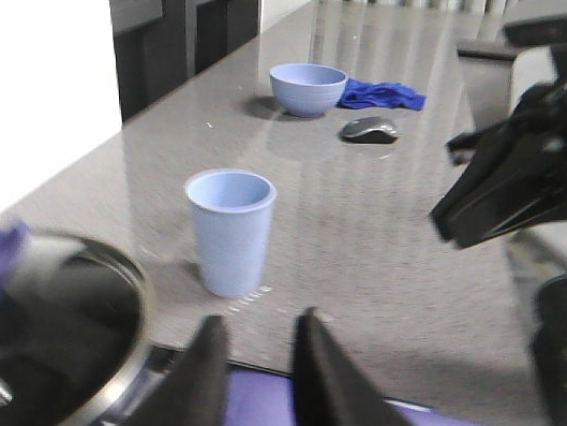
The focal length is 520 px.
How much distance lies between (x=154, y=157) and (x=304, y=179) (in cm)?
23.1

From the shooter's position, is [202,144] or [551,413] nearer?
[551,413]

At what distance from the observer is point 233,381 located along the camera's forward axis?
23.4 centimetres

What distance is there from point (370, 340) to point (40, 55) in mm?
536

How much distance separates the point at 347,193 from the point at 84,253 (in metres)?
0.461

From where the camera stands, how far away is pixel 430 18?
2.187 m

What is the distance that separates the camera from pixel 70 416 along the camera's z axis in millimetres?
229

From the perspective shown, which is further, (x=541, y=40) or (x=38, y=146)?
(x=38, y=146)

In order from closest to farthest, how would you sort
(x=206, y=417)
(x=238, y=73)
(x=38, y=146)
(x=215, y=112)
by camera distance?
(x=206, y=417)
(x=38, y=146)
(x=215, y=112)
(x=238, y=73)

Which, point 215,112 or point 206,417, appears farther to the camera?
point 215,112

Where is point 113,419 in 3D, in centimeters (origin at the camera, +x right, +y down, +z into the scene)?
(-7.6, 9.2, 23.6)

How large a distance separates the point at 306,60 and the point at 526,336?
3.466ft

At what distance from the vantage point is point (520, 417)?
1.366 ft

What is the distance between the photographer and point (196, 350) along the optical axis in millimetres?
94

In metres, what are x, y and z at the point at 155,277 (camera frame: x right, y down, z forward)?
(-0.131, 0.066, 0.538)

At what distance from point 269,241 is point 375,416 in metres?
0.536

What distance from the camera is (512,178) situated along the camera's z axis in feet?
1.039

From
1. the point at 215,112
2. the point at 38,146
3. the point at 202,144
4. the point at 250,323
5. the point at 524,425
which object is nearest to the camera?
the point at 524,425

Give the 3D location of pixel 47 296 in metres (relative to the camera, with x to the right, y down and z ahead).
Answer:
(-0.127, 0.045, 0.281)

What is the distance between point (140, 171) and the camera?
747 mm

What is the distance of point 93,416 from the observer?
0.231 metres

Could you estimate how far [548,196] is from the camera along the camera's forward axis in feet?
1.035

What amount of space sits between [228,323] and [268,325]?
3.7 cm
